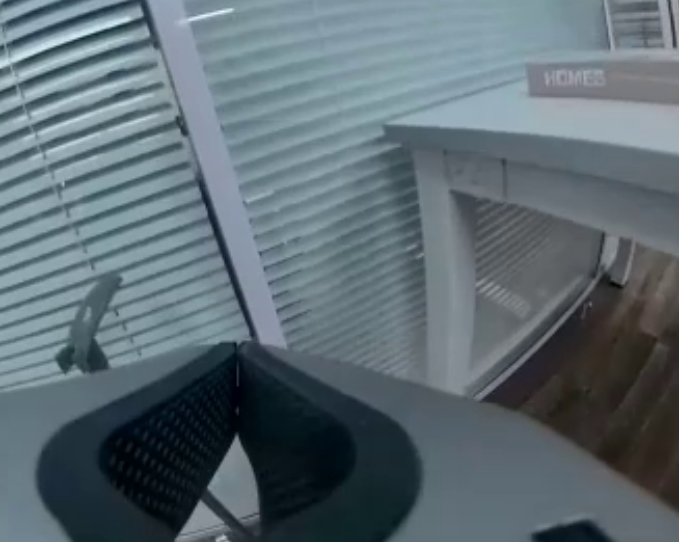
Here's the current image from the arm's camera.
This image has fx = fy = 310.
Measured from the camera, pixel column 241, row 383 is 103mm away.
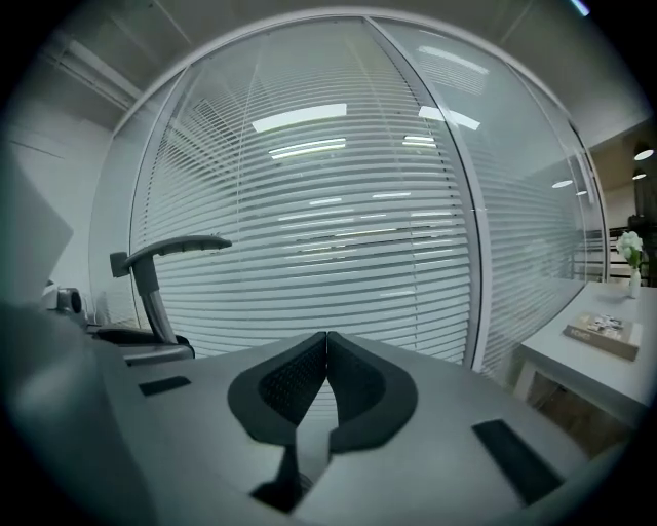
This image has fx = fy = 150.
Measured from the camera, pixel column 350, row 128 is 281mm away.
